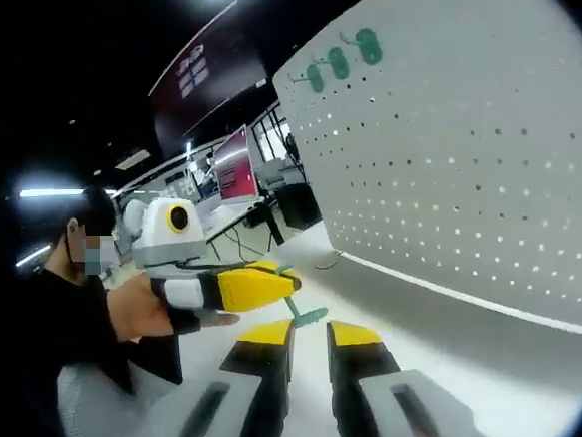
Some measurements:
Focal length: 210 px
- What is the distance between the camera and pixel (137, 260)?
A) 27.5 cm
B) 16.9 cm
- B
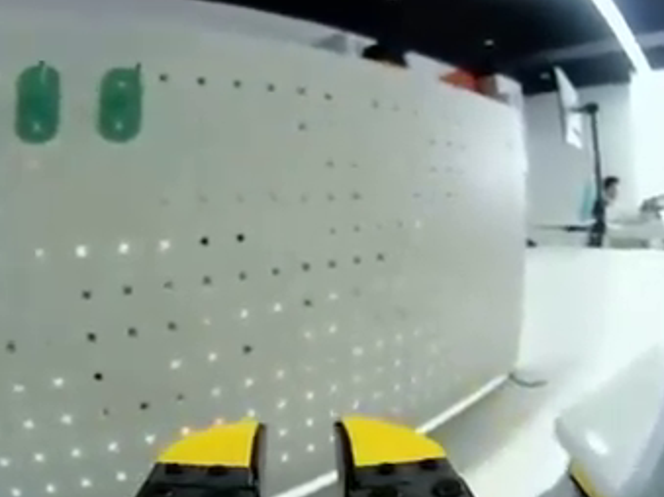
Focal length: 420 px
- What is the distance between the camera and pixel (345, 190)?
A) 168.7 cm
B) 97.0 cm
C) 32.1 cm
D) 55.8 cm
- C
